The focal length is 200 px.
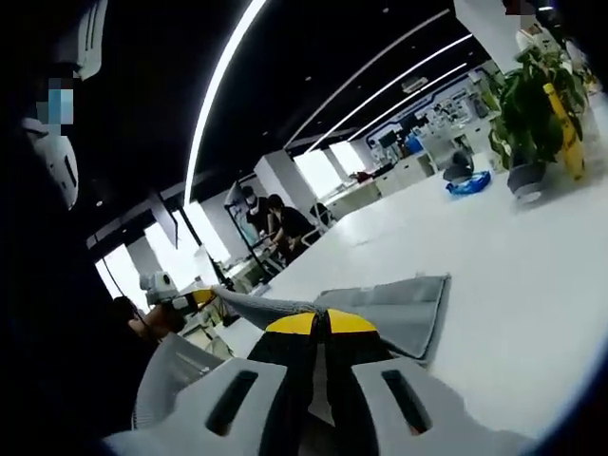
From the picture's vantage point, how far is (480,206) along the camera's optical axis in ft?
1.308

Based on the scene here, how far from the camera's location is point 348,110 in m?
4.968

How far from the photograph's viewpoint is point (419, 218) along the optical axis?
24.23 inches

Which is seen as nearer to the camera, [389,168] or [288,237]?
[288,237]

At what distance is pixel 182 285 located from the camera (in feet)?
12.090

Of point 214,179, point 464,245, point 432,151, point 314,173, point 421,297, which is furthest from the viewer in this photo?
point 314,173

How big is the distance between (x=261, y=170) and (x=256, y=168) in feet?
0.658

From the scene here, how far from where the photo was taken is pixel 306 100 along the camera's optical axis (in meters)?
3.483

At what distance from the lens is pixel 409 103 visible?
4996mm

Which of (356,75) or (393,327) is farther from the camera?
(356,75)

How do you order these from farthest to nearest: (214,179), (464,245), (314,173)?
1. (314,173)
2. (214,179)
3. (464,245)

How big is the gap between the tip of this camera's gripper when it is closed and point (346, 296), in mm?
337

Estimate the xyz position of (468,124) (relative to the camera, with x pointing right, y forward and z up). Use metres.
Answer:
(2.020, 1.838, 1.272)

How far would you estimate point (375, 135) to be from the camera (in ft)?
18.552

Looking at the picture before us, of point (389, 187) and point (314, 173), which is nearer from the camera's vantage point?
point (389, 187)

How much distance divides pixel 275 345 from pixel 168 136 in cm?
333.0

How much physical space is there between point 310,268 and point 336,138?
213.59 inches

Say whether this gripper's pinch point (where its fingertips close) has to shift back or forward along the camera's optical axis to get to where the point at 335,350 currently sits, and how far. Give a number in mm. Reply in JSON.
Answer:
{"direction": "back", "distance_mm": 61}

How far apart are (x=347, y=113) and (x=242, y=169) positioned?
10.743 ft

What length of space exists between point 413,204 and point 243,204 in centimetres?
180.1

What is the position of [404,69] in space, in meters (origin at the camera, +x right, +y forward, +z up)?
(2.209, 3.572, 3.774)

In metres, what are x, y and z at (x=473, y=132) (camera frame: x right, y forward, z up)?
(2.003, 1.766, 1.127)

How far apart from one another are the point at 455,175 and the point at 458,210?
13.8cm

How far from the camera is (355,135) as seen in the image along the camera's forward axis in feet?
18.582

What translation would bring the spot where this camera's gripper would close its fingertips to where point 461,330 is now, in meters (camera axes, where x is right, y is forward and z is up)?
(0.179, 0.054, -0.087)

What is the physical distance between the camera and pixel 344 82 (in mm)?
3363

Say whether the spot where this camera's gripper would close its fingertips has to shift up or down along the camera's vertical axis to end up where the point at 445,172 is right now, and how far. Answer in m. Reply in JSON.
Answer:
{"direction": "up", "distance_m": 0.217}
